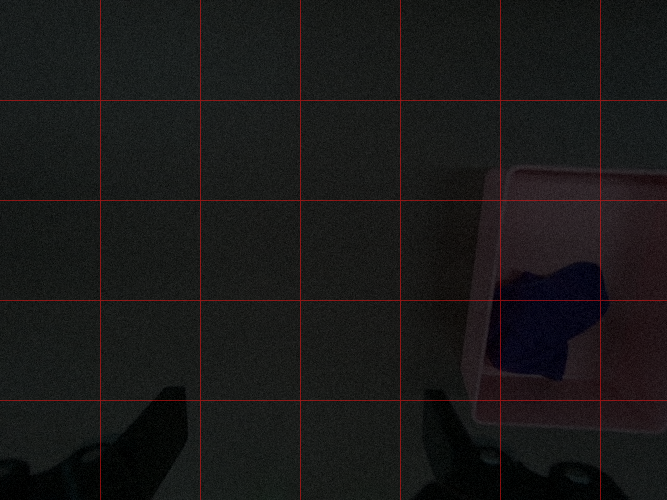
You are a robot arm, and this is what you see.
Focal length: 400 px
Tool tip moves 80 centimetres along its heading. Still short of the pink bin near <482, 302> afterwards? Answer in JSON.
{"value": false}
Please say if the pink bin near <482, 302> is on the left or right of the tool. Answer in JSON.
{"value": "right"}
